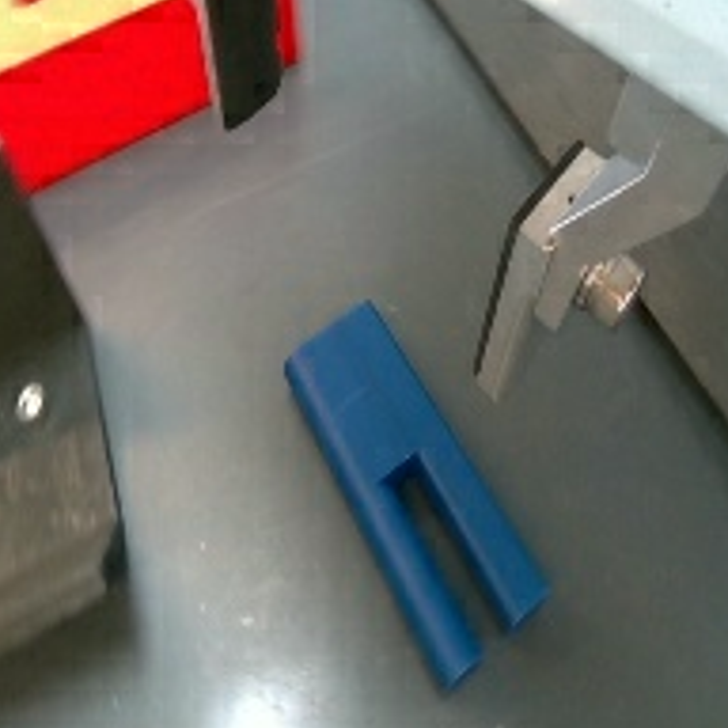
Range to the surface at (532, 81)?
10.8 inches
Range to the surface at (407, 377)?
8.4 inches
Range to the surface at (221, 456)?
8.5 inches
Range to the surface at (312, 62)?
12.3 inches
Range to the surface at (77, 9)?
9.9 inches
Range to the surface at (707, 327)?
8.6 inches
